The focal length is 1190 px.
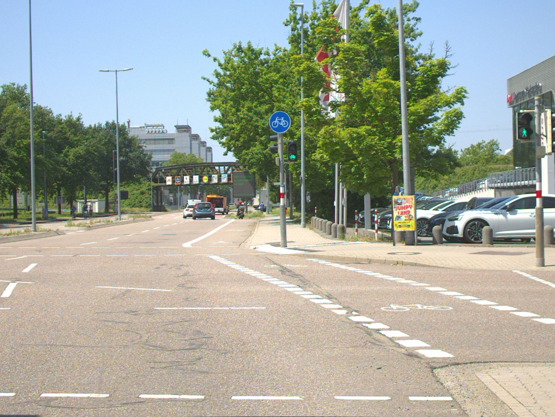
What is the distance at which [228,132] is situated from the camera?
7877 cm

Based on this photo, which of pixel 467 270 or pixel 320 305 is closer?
pixel 320 305

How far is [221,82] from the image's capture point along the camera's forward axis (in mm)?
66857

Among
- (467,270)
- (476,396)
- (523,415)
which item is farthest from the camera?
(467,270)

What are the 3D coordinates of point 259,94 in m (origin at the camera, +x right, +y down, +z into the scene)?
(-1.00, -6.28, 65.96)

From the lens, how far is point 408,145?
1266 inches

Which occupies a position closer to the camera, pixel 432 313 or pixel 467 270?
pixel 432 313

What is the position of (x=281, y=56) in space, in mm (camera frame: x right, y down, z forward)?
(212, -8329, 65733)

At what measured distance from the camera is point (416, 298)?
16.2 m

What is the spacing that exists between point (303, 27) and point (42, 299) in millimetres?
49868

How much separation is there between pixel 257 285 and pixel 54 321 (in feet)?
18.2

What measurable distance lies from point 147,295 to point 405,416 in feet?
30.6

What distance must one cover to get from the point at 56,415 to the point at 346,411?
6.43ft

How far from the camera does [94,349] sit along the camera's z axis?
1119 cm

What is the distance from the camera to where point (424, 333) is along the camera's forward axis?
12.4m

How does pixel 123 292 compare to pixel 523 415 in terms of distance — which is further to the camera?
pixel 123 292

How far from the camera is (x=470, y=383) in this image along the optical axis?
9.24 metres

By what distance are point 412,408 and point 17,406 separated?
9.08 ft

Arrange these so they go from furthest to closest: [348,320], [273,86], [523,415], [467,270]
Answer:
[273,86]
[467,270]
[348,320]
[523,415]

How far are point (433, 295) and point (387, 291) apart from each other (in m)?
0.83

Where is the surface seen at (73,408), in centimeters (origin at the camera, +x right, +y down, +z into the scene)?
(-142, 138, 826)

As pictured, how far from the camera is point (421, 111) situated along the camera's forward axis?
32837 millimetres

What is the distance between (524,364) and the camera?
33.6 ft
